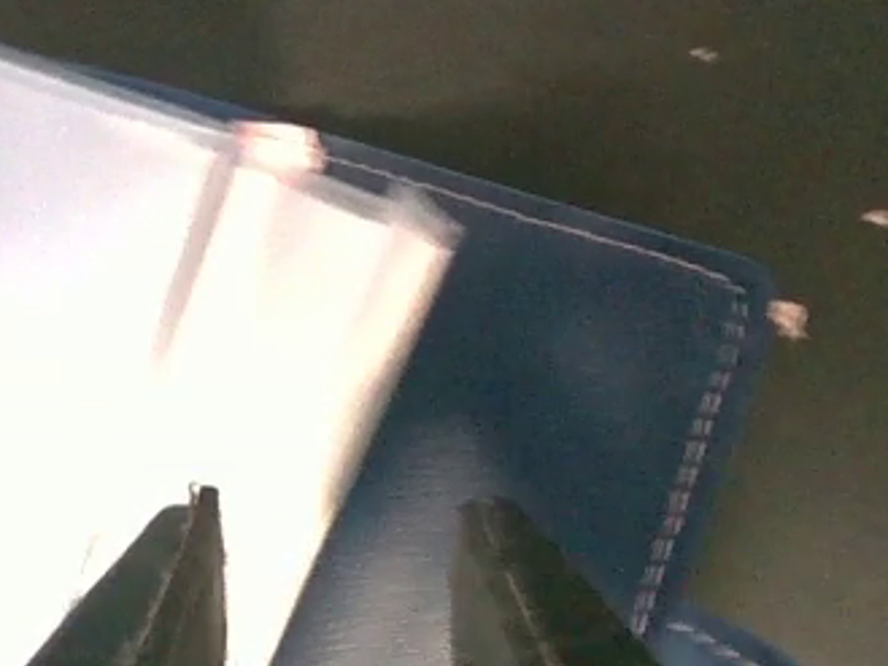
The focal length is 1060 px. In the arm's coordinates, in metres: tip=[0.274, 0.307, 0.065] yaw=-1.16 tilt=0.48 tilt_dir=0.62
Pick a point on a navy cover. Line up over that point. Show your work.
Navy cover: pixel (565, 376)
Spot straight below the gripper: (376, 438)
Offset right in the image ~ 0.026 m
Offset up in the image ~ 0.009 m
Image right, in the arm's axes = (cos(yaw), sin(yaw)) = (cos(-1.16), sin(-1.16)) = (0.399, -0.917)
Image up, in the arm's axes = (-sin(yaw), cos(yaw)) = (0.917, 0.399)
Move = offset right * image right + offset up * image up = 0.026 * (0.399, -0.917) + 0.009 * (0.917, 0.399) = (0.019, -0.020) m
Goal = tip + move = (0.274, 0.307) + (0.019, -0.020) = (0.293, 0.287) m
Length of the move = sqrt(0.019**2 + (-0.020)**2) = 0.028 m
Lined up before the move (within 0.02 m)? 0.028 >= 0.02, so no
